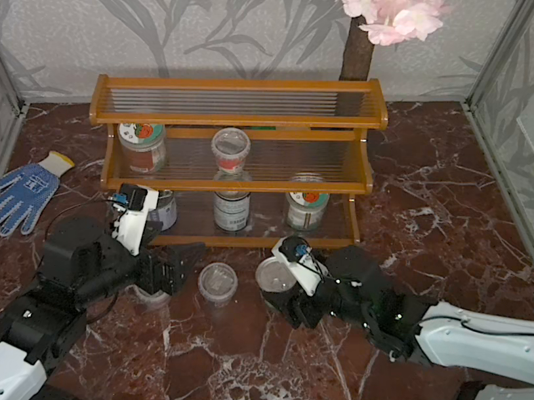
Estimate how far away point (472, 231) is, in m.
0.994
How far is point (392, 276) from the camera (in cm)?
93.9
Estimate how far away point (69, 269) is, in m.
0.551
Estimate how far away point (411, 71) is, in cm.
121.7
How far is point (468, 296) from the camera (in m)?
0.912
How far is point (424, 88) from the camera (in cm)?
126.2
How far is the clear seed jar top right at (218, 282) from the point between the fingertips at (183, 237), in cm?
16.8
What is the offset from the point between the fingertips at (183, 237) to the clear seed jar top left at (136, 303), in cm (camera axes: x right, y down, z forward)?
-10.0, 15.4, 15.4
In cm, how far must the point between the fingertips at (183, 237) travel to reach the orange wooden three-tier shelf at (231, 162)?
18.5
